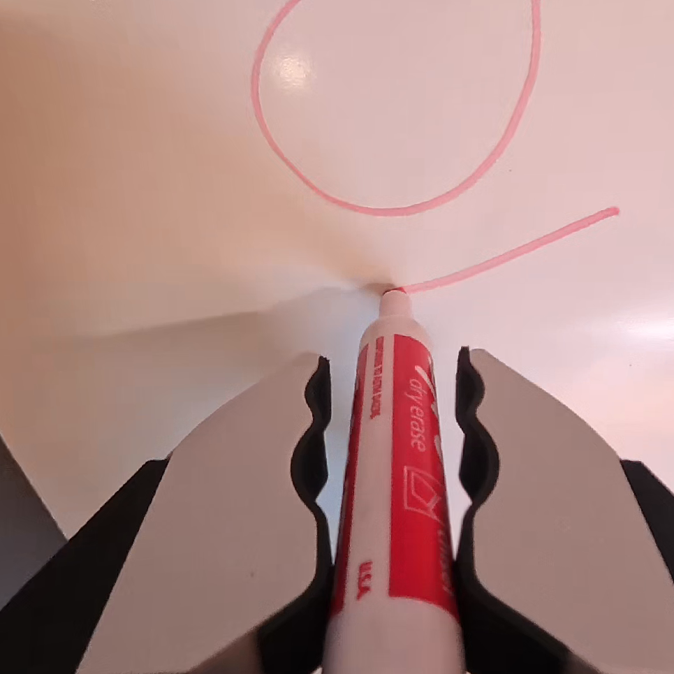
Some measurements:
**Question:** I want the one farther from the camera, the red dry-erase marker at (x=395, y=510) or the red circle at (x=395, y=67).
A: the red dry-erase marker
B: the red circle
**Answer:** B

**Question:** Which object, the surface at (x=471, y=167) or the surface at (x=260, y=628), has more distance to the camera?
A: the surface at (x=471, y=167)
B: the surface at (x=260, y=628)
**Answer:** A

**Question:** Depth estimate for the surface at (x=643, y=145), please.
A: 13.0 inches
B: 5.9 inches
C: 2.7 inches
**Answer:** B

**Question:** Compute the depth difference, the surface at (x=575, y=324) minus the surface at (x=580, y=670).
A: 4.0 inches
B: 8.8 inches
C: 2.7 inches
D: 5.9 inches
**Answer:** A

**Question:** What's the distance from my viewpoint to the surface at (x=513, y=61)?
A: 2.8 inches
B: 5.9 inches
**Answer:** B

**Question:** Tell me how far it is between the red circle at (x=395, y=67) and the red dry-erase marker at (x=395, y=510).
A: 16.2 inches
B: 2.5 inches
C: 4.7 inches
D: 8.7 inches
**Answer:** C

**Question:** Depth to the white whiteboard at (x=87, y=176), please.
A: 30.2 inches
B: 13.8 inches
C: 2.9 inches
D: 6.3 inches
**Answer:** D

